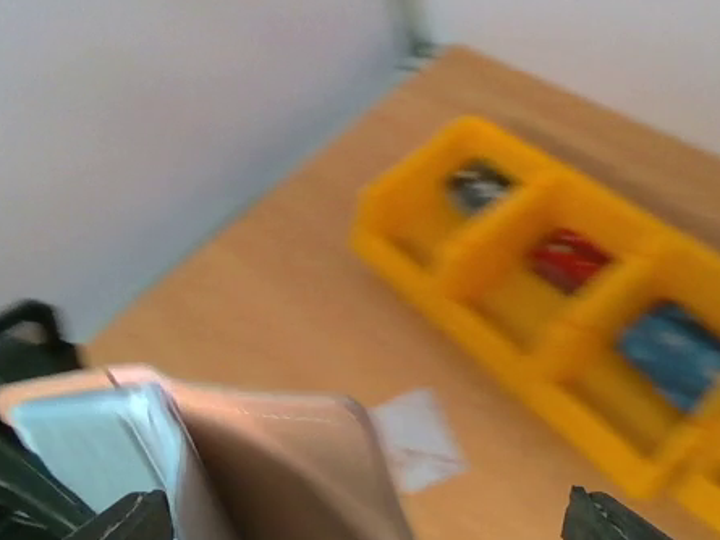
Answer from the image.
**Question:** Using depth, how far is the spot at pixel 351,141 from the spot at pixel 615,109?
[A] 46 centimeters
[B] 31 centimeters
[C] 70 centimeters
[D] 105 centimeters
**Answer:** B

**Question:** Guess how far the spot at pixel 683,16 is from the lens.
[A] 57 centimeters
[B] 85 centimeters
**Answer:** A

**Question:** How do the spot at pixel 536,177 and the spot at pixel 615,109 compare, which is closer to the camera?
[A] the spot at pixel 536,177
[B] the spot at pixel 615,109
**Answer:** A

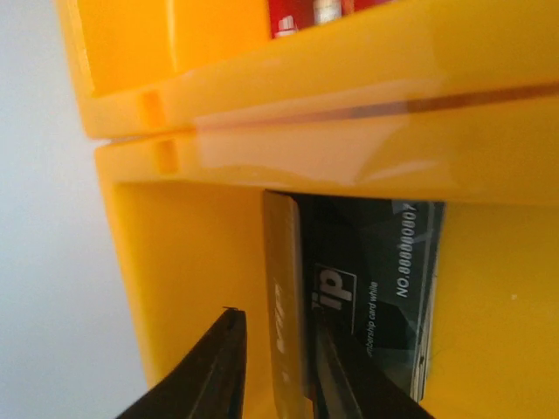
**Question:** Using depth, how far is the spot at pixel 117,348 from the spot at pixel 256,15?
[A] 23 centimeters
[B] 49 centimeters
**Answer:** A

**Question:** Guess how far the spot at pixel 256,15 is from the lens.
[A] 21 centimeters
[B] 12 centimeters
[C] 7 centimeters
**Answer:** B

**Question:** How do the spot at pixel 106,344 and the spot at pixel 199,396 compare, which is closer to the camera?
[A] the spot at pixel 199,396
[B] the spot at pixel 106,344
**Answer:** A

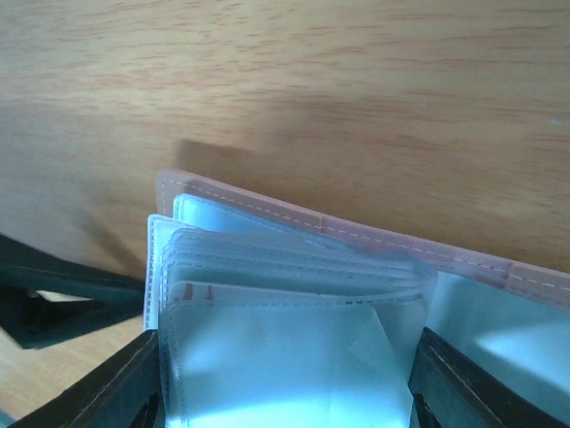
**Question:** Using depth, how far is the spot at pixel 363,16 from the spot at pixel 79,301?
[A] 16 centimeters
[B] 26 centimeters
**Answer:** A

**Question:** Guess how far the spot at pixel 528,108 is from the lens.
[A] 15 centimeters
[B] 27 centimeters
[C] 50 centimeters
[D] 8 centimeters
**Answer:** D

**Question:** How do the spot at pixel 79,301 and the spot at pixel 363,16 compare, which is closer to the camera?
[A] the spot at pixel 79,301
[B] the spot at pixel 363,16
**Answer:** B

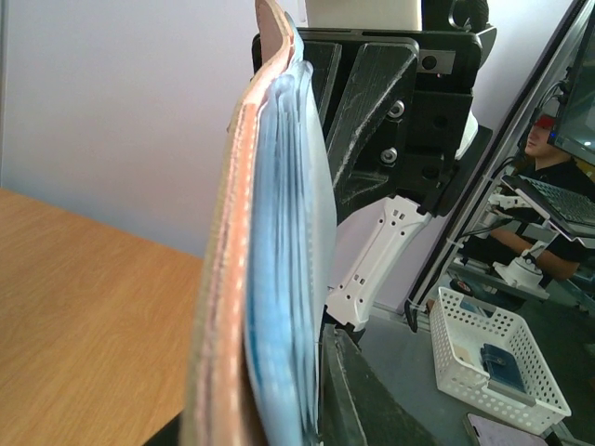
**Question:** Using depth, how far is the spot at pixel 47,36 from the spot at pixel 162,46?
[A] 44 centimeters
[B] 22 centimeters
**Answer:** B

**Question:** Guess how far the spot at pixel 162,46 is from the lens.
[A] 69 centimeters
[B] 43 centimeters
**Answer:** A

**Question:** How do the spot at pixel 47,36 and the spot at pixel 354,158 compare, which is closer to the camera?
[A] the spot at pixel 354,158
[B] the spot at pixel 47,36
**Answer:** A

